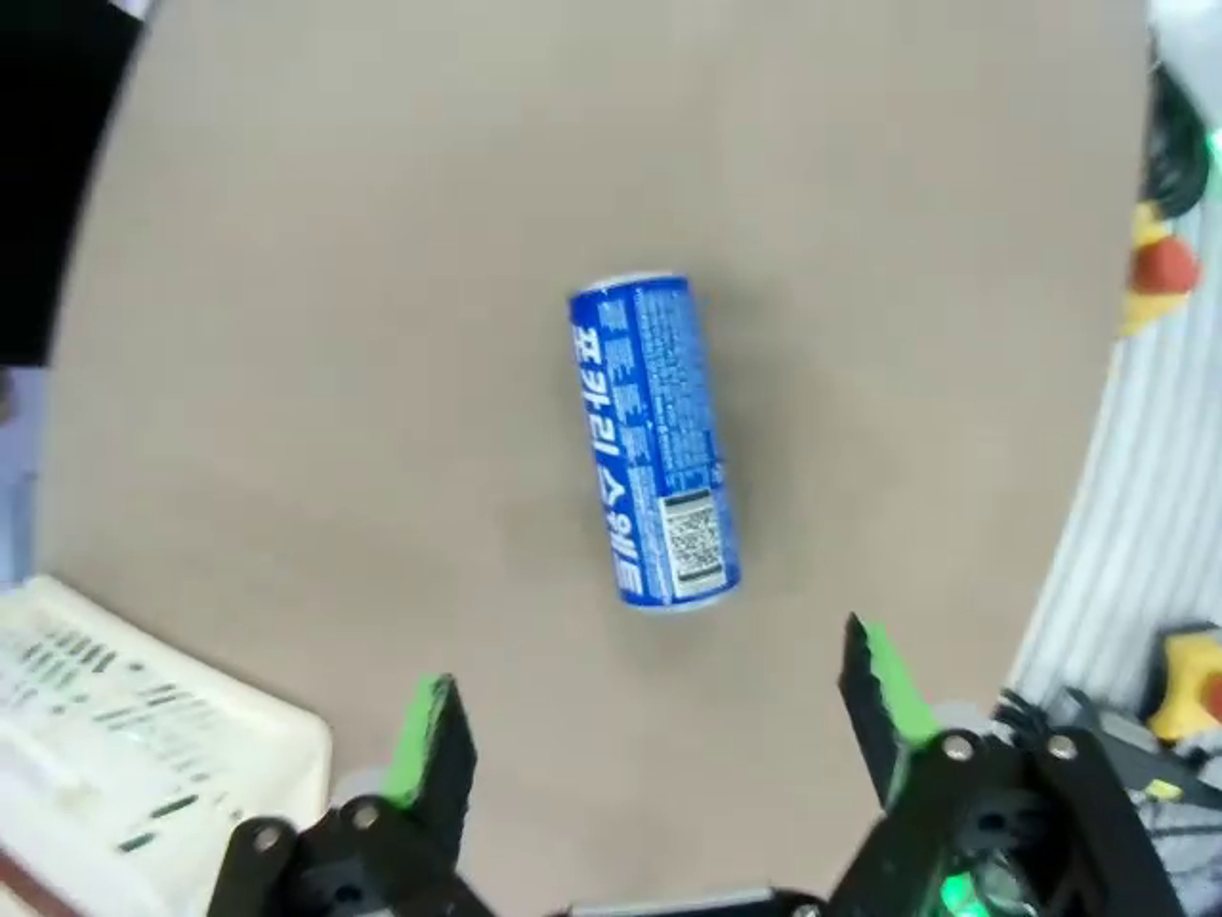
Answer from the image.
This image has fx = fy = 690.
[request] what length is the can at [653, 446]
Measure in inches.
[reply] It's 5.1 inches long.
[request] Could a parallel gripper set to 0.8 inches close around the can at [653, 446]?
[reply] no
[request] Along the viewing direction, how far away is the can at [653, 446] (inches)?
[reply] Depth: 10.3 inches.
